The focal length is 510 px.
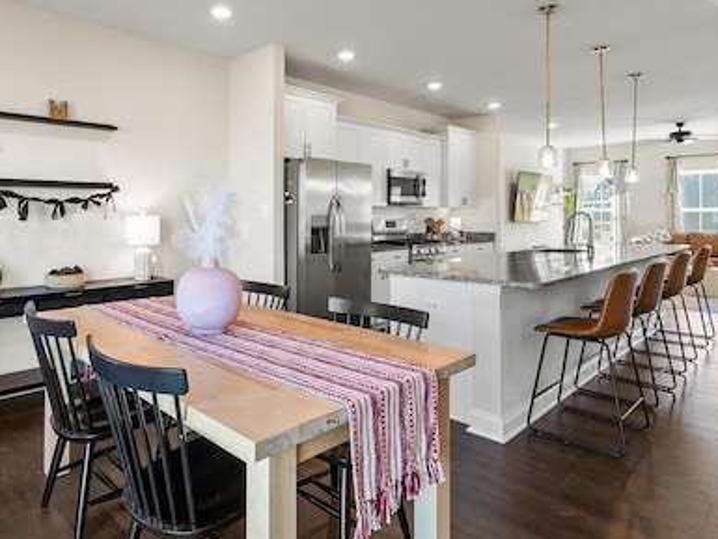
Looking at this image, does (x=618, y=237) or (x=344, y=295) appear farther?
(x=618, y=237)

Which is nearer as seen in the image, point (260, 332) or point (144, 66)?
point (260, 332)

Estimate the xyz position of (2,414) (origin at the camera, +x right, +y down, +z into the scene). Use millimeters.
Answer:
(-2260, 914, 3085)

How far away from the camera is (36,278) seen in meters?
3.43

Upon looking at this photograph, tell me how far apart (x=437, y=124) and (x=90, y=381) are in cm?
641

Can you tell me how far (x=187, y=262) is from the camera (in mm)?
4326

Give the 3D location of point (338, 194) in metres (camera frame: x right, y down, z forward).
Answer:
(-0.22, -0.72, 4.77)

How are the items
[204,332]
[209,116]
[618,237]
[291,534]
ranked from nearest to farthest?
[291,534] → [204,332] → [209,116] → [618,237]

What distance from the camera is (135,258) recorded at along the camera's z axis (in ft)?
12.7

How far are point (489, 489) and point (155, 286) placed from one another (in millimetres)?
2612

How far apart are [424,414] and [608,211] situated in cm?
1105

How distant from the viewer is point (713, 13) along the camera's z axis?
3850 mm

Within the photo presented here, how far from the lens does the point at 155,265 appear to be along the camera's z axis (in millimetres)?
4136

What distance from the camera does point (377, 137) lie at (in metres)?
5.94

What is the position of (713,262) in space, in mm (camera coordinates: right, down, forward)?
(5970, -205, 9661)

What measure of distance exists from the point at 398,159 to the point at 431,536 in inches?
195

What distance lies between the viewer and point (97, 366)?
1368 millimetres

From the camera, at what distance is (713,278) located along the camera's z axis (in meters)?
8.55

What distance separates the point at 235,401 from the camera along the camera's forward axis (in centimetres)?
138

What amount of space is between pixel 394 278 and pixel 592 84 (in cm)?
386

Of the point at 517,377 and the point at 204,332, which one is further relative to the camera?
the point at 517,377

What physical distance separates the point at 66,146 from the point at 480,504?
347 cm

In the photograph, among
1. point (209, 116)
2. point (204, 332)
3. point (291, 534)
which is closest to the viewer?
point (291, 534)
